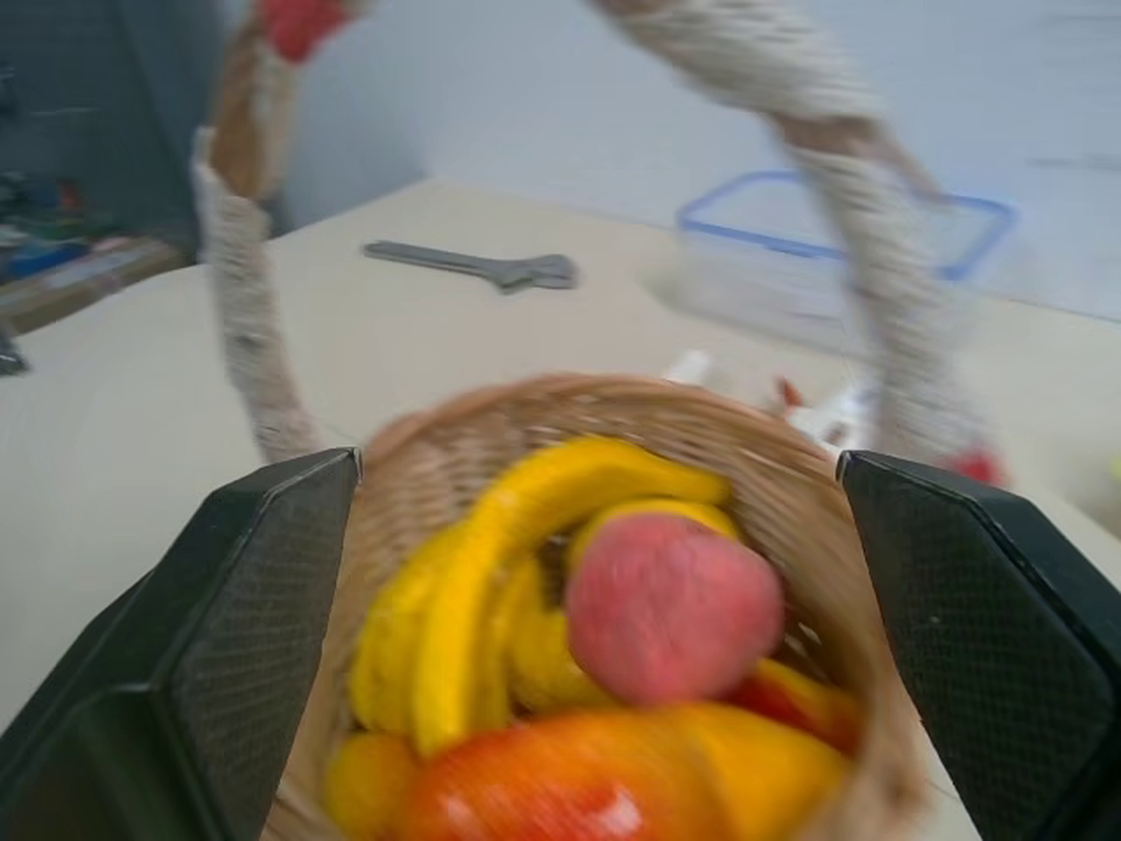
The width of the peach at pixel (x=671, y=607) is 0.068 m.
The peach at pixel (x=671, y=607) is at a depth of 0.198 m.
